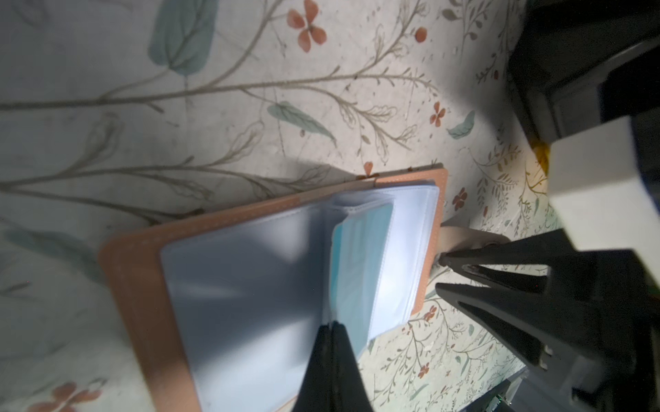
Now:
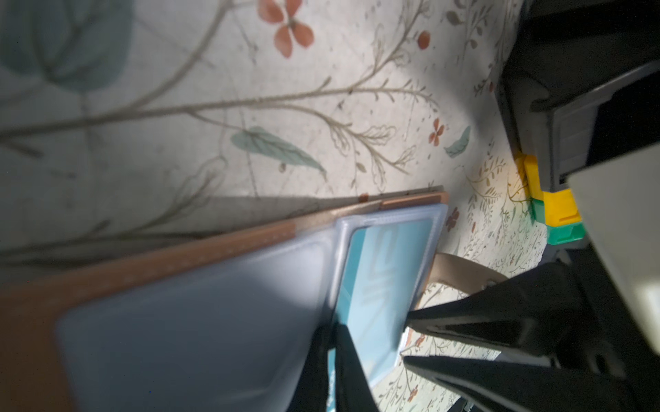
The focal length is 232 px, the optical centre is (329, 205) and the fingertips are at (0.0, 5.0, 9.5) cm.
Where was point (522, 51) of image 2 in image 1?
[527, 39]
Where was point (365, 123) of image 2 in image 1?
[368, 102]
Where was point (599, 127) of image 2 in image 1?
[606, 107]
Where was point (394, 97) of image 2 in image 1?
[394, 82]
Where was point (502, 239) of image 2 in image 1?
[524, 231]
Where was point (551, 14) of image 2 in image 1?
[556, 3]
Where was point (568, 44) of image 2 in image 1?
[570, 31]
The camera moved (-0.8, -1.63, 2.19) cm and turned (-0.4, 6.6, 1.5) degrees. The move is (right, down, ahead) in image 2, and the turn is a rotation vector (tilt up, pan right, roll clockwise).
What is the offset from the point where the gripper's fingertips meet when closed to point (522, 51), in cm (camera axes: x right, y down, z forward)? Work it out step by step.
In image 1: (527, 39)
Lens distortion: small
Corrected for the turn = (527, 39) rotated by (0.4, -6.6, -1.5) degrees = (482, 46)
Disparity in x = 482 − 522 = -40 px
Pixels from centre = 482 − 329 = 153 px
Depth = (focal length × move right − pixels from centre × move ahead) ÷ disparity = (232 × (-0.8) − 153 × 2.19) ÷ (-40) = (-185.6 − 335.07) ÷ (-40) = -520.67 ÷ (-40) = 13.0 cm
Right of the camera ≈ 10.9 cm
Down from the camera ≈ -8.2 cm
From the fingertips = (right, down, depth) − fingertips = (10.9, -8.2, 13.0) − (0.0, 5.0, 9.5) = (10.9, -13.2, 3.5) cm
Between the fingers? no
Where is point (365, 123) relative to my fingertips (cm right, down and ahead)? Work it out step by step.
In image 1: (368, 102)
Lens distortion: small
Corrected for the turn = (368, 102) rotated by (0.4, -6.6, -1.5) degrees = (338, 101)
Disparity in x = 338 − 365 = -27 px
Pixels from centre = 338 − 329 = 9 px
Depth = (focal length × move right − pixels from centre × move ahead) ÷ disparity = (232 × (-0.8) − 9 × 2.19) ÷ (-27) = (-185.6 − 19.71) ÷ (-27) = -205.31 ÷ (-27) = 7.6 cm
Right of the camera = (x − centre x) × depth ÷ focal length = (365 − 329) × 7.6 ÷ 232 = 1.2 cm
Down from the camera = (y − centre y) × depth ÷ focal length = (123 − 205) × 7.6 ÷ 232 = -2.7 cm
From the fingertips = (right, down, depth) − fingertips = (1.2, -2.7, 7.6) − (0.0, 5.0, 9.5) = (1.2, -7.7, -1.9) cm
Between the fingers? no
